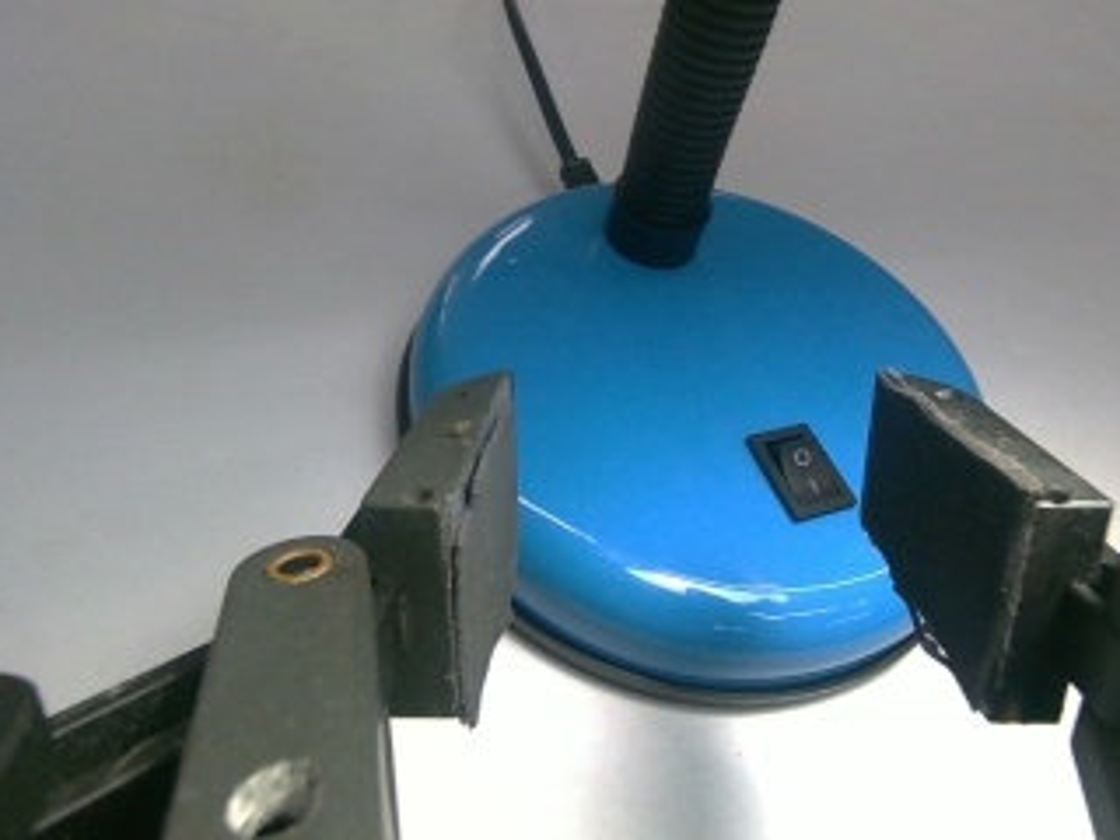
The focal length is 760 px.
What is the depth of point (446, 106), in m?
0.257
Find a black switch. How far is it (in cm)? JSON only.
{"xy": [810, 484], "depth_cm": 15.3}
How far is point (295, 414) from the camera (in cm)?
17.2
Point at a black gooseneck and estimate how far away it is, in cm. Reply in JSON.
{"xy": [684, 61], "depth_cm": 15.4}
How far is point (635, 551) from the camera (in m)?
0.140
